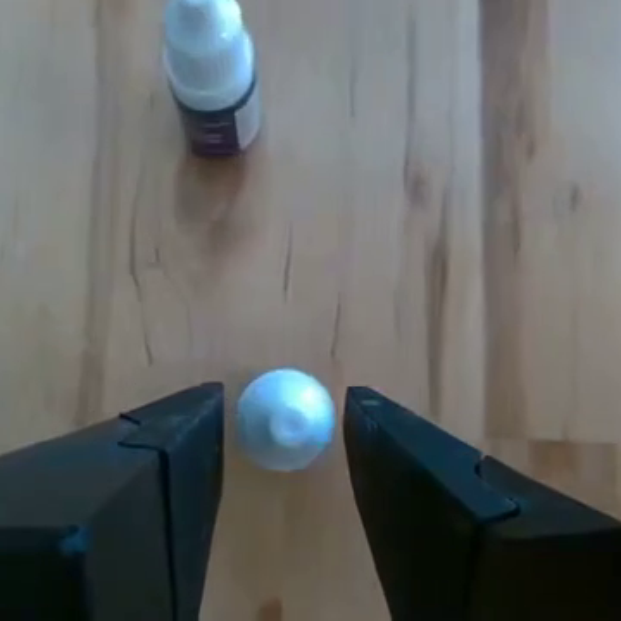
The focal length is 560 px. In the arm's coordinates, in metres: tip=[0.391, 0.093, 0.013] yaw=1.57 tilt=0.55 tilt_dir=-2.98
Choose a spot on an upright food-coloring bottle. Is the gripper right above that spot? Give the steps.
Upright food-coloring bottle: pixel (283, 420)
Spot straight below the gripper: (294, 408)
Offset right in the picture ~ -0.002 m
Offset up in the picture ~ -0.002 m
Picture right, in the arm's axes = (cos(yaw), sin(yaw)) = (cos(1.57), sin(1.57)) = (0.001, 1.000)
Picture up, in the arm's axes = (-sin(yaw), cos(yaw)) = (-1.000, 0.001)
Move = offset right * picture right + offset up * picture up = -0.002 * (0.001, 1.000) + (-0.002) * (-1.000, 0.001) = (0.002, -0.002) m
New position = tip + move = (0.391, 0.093) + (0.002, -0.002) = (0.393, 0.091) m
Distance to move = sqrt(0.002**2 + (-0.002)**2) = 0.003 m
Lined up (within 0.02 m)? 0.003 < 0.02, so yes
